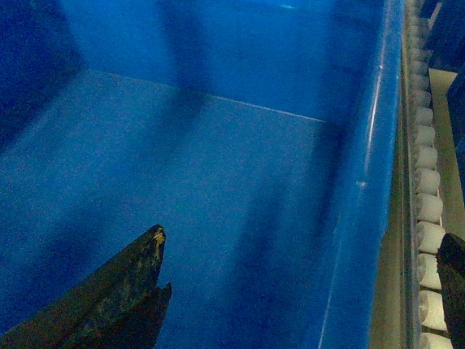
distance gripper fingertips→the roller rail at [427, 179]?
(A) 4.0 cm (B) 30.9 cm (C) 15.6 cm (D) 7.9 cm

B

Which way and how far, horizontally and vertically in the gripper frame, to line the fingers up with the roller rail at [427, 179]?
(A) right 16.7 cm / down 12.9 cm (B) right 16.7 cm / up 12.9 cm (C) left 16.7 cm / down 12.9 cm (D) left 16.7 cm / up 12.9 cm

A

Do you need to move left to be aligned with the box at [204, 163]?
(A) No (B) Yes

B

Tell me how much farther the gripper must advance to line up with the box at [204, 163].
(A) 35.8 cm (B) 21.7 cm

B

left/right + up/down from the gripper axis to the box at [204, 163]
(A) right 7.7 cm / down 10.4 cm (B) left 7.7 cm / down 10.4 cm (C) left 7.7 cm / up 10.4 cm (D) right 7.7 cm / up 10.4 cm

B

